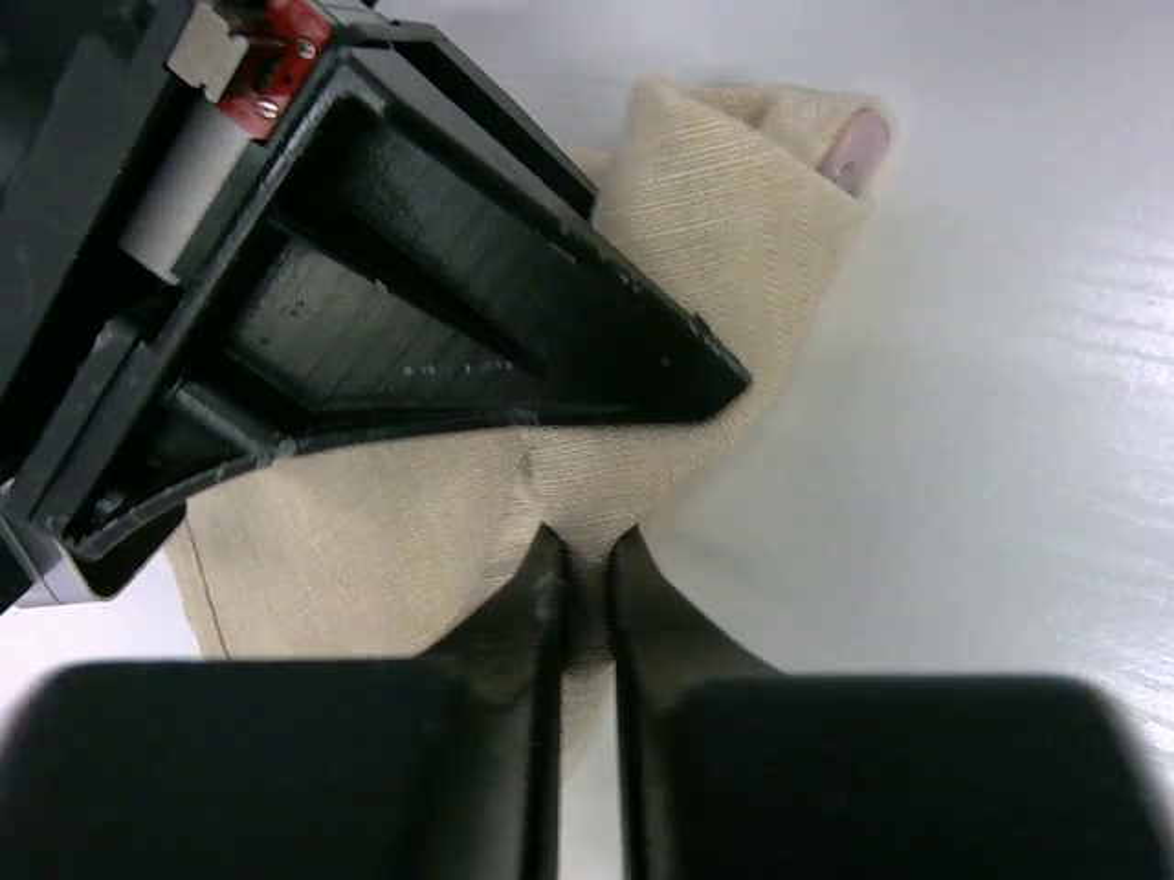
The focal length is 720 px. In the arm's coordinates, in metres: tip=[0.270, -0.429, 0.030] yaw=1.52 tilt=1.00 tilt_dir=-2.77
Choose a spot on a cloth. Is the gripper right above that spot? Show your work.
Cloth: pixel (353, 550)
Going straight down, the gripper lands at: (634, 523)
Offset right in the image ≈ -0.095 m
Offset up in the image ≈ -0.014 m
Image right, in the arm's axes = (cos(yaw), sin(yaw)) = (cos(1.52), sin(1.52)) = (0.051, 0.999)
Image up, in the arm's axes = (-sin(yaw), cos(yaw)) = (-0.999, 0.051)
Move = offset right × image right + offset up × image up = -0.095 × (0.051, 0.999) + (-0.014) × (-0.999, 0.051) = (0.009, -0.096) m
New position = tip + move = (0.270, -0.429) + (0.009, -0.096) = (0.279, -0.525) m
Distance to move = √(0.009² + (-0.096)²) = 0.096 m
Lined up (within 0.02 m)? 0.096 ≥ 0.02, so no
